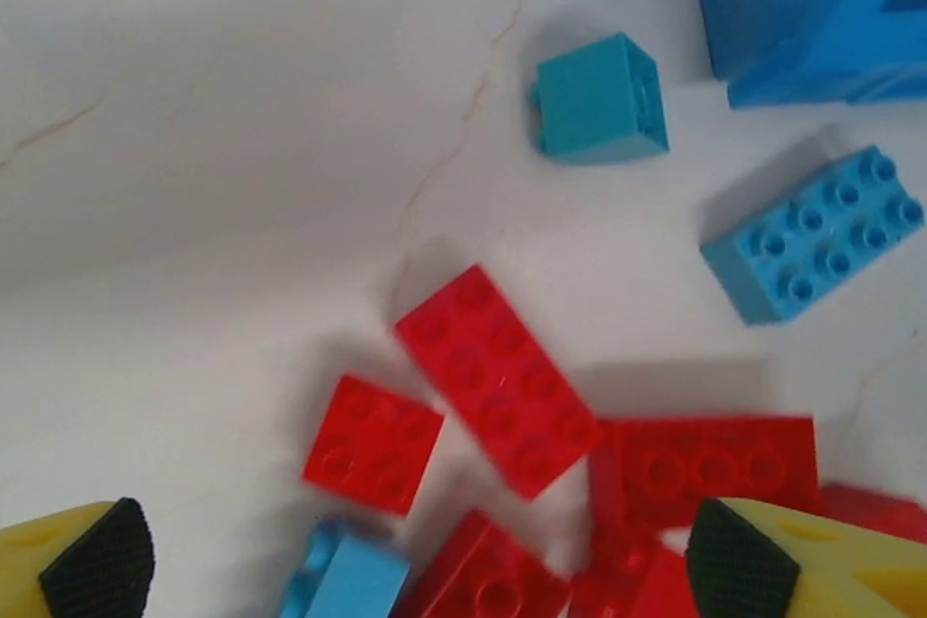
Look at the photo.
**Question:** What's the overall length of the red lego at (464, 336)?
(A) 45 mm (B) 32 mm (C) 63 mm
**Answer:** (C)

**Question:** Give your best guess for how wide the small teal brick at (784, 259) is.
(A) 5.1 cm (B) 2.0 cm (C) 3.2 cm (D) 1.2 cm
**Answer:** (C)

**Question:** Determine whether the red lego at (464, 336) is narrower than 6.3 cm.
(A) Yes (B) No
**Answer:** (A)

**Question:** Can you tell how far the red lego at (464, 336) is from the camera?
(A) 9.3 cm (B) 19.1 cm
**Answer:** (B)

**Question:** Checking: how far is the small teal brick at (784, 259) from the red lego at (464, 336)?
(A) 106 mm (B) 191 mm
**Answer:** (A)

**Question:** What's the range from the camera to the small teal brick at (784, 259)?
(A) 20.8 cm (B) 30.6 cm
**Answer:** (A)

